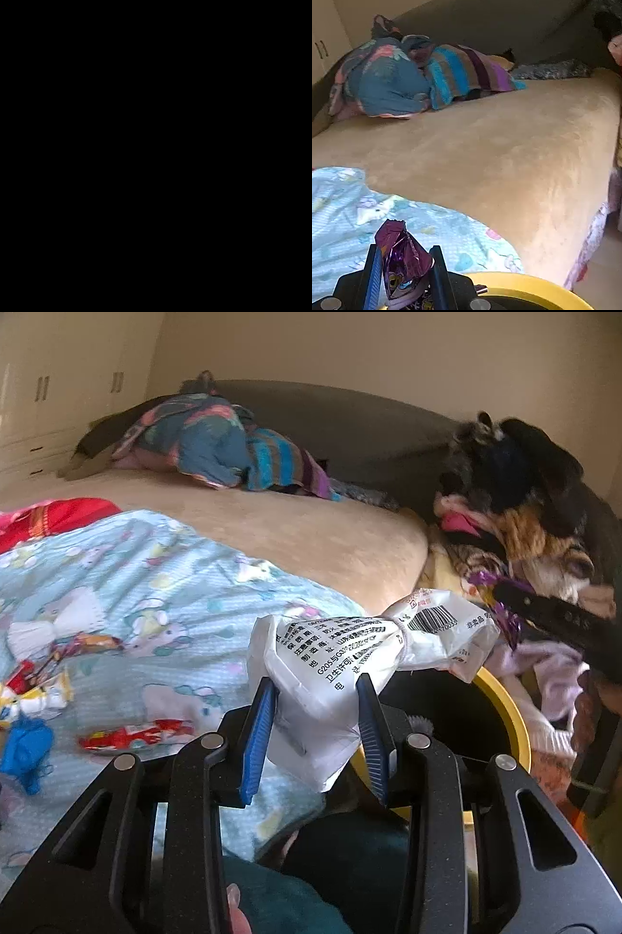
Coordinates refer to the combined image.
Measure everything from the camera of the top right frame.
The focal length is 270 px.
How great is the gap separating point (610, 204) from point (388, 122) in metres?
0.969

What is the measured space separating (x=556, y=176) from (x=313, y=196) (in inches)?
21.94

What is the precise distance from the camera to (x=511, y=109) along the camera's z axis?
888 mm

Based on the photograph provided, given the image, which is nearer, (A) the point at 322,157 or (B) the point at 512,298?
(B) the point at 512,298

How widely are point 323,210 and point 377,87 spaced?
2.283 feet

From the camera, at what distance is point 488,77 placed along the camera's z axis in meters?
1.093

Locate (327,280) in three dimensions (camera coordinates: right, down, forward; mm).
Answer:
(-203, 187, 326)

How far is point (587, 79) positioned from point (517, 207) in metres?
0.849

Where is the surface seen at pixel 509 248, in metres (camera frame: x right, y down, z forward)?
(0.070, 0.140, 0.391)

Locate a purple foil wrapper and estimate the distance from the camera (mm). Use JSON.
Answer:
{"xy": [414, 294], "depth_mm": 98}

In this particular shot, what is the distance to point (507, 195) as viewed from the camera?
469 mm

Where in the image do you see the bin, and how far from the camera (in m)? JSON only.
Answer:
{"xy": [559, 294], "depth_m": 0.226}

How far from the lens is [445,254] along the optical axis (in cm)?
35.4

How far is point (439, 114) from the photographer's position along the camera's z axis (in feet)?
3.467

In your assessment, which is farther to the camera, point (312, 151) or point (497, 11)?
point (497, 11)

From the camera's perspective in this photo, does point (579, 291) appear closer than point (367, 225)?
No

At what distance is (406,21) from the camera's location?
6.437 ft

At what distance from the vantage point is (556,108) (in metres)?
0.804

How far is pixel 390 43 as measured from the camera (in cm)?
116.3

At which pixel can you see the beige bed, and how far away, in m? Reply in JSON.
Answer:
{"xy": [494, 155], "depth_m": 0.607}
